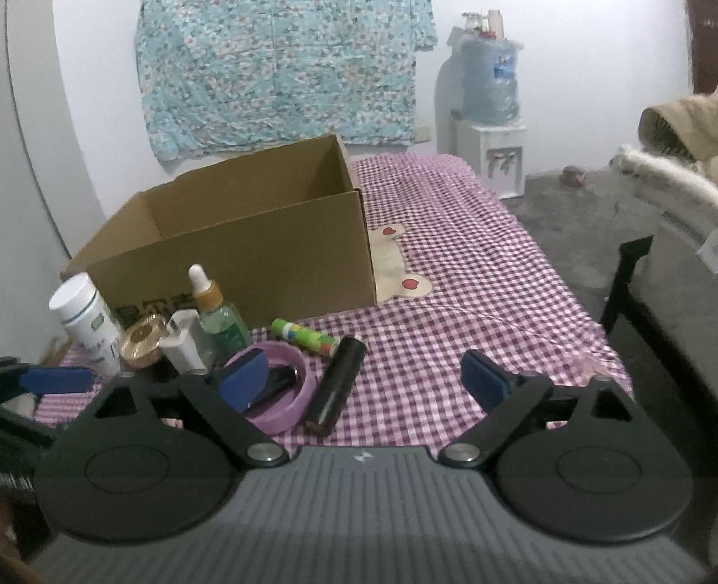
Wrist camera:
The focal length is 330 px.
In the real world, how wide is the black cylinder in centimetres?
2.5 centimeters
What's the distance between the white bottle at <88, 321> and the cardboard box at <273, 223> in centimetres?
21.2 centimeters
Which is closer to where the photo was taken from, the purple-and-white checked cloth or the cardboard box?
the cardboard box
